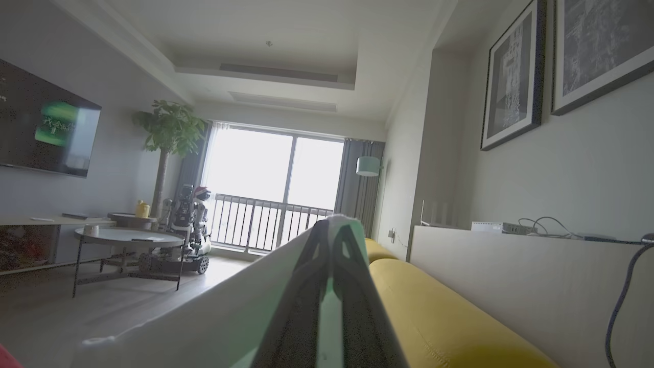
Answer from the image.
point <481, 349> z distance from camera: 44 cm
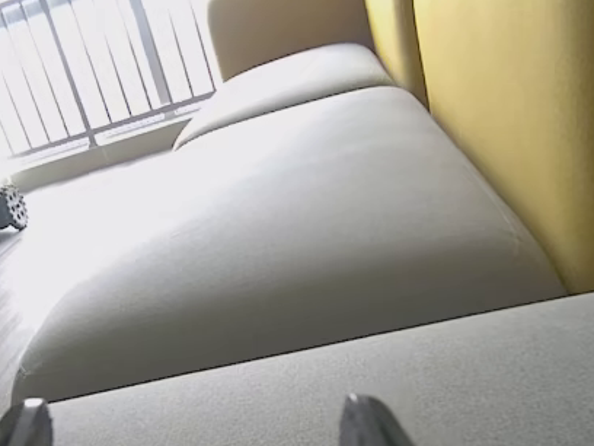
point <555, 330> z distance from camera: 45 cm
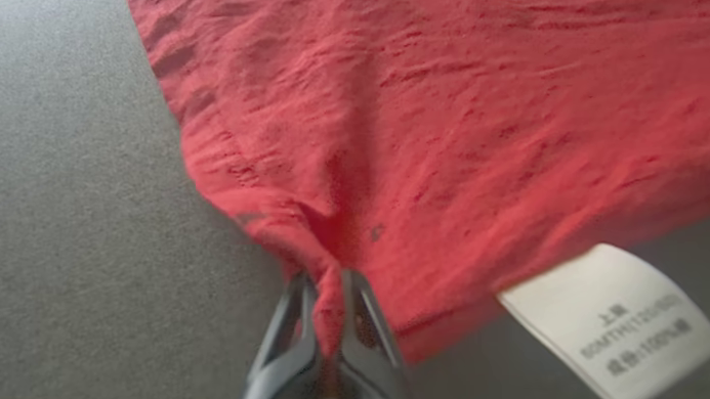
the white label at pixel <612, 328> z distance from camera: 9 cm
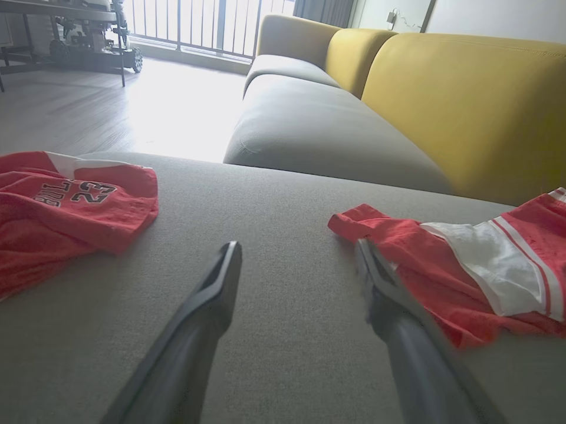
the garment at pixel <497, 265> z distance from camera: 28 cm
